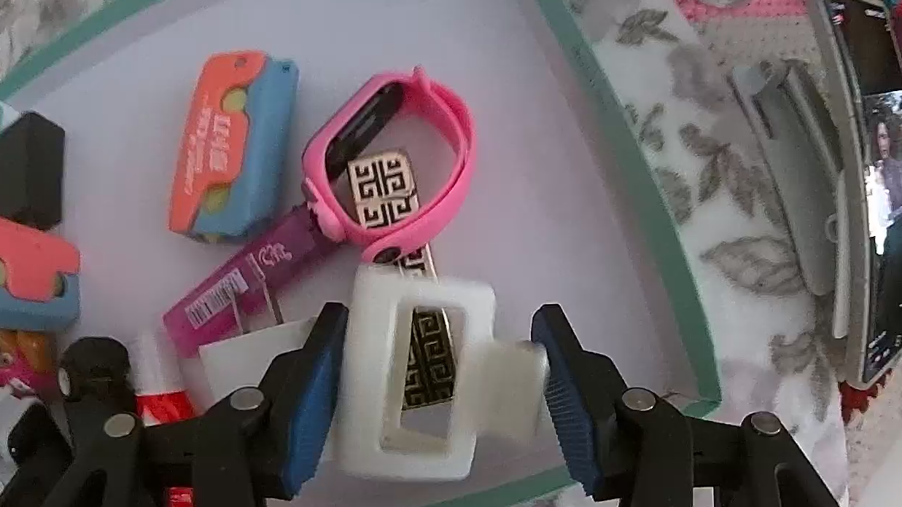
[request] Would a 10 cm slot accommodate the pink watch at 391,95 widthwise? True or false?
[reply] true
